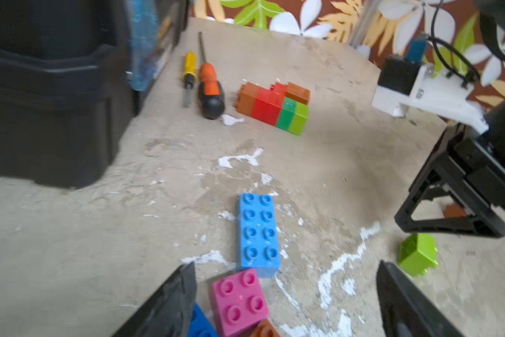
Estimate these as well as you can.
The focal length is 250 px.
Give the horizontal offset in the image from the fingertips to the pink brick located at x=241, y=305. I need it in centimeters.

3 centimetres left

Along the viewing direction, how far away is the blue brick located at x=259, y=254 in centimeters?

20 centimetres

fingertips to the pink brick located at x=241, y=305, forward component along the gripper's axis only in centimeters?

4 centimetres

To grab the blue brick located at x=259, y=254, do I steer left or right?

Left

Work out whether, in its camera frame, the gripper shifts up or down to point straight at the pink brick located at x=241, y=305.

Down

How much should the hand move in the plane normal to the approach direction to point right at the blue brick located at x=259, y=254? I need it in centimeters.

2 centimetres left; 8 centimetres down

